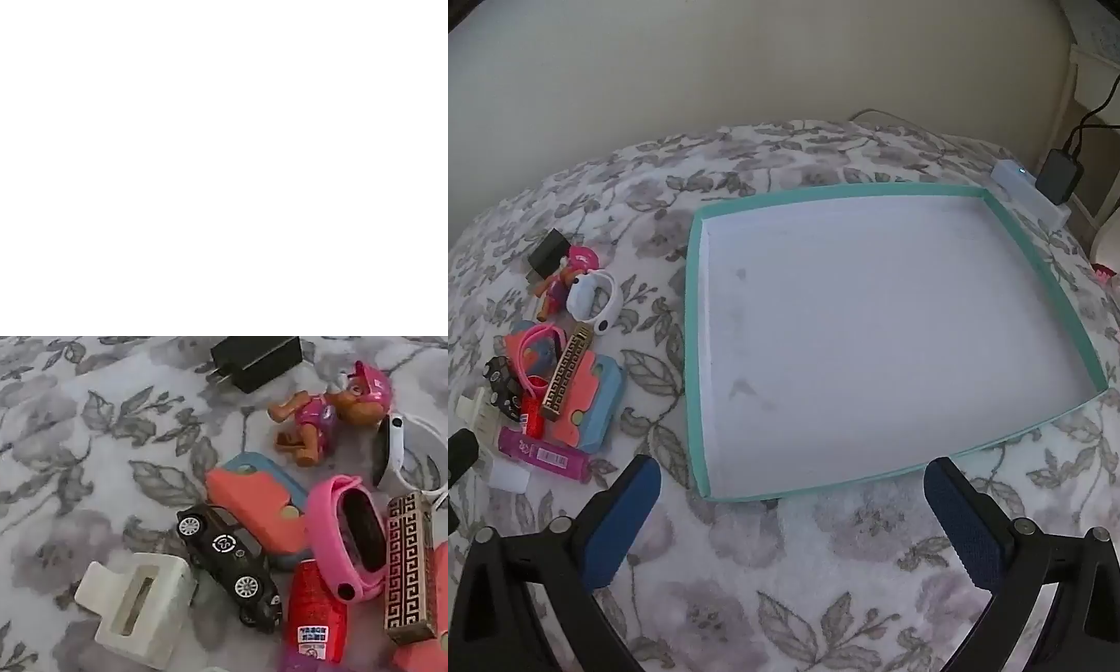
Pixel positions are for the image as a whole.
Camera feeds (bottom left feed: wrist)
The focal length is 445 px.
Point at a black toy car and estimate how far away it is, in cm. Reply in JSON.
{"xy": [231, 564], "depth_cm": 20.2}
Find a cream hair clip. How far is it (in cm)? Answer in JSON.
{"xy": [137, 611], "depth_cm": 20.3}
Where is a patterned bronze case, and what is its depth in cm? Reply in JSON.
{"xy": [412, 575], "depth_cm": 18.6}
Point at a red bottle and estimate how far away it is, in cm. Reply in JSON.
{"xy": [314, 607], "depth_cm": 19.9}
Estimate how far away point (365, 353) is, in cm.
29.3
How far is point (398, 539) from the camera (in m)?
0.204
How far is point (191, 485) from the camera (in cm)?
26.5
